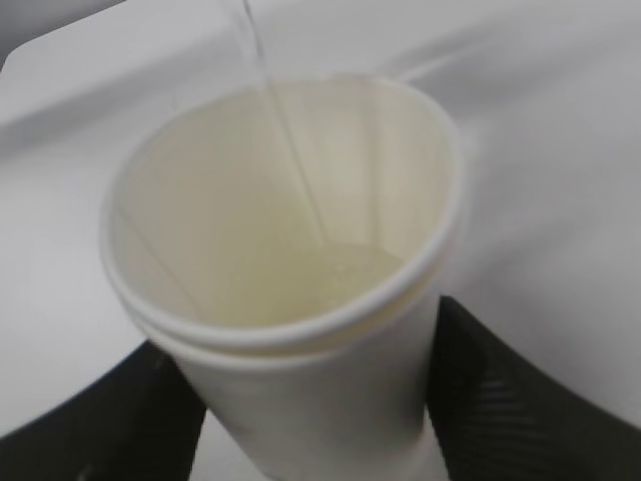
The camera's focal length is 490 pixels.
Question: Tell me how far into the scene the cup at pixel x=291, y=302 sits, measured from the camera.
1: 0.031 meters
2: 0.054 meters
3: 0.158 meters
4: 0.092 meters
Answer: 3

Question: how far is it the point at x=310, y=107 to the point at x=169, y=135
1: 0.034 meters
2: 0.062 meters
Answer: 1

Question: Say whether the point at x=169, y=135 is located less than 0.07 meters from the camera that shot this.
1: No
2: Yes
Answer: 1

Question: How much distance lies between the point at x=108, y=84 and the cup at pixel x=291, y=302, point to point?
1: 0.760 meters
2: 0.370 meters
Answer: 2

